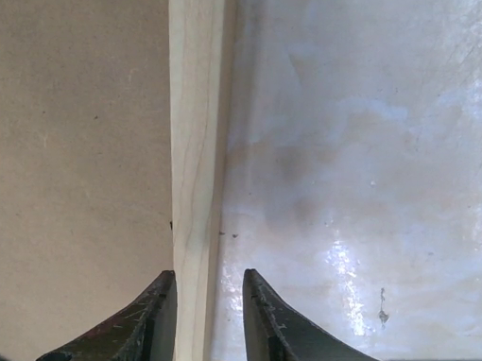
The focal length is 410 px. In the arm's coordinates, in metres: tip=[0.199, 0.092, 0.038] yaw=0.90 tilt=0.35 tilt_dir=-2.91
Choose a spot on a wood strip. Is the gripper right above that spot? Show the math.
Wood strip: at (201, 8)
Spot straight below the gripper: (229, 229)
Gap right in the image ~ -0.007 m
Gap up in the image ~ 0.085 m
Image right, in the arm's axes = (cos(yaw), sin(yaw)) = (cos(0.90), sin(0.90)) = (0.622, 0.783)
Image up, in the arm's axes = (-sin(yaw), cos(yaw)) = (-0.783, 0.622)
Move = gap right * image right + gap up * image up = -0.007 * (0.622, 0.783) + 0.085 * (-0.783, 0.622) = (-0.071, 0.047) m
New position = tip + move = (0.199, 0.092) + (-0.071, 0.047) = (0.128, 0.139) m
Distance to move = sqrt((-0.071)**2 + 0.047**2) = 0.085 m
Lined up (within 0.02 m)? 0.085 >= 0.02, so no
